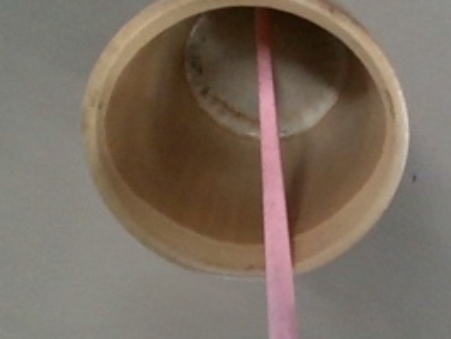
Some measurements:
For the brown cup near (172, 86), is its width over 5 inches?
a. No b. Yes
a.
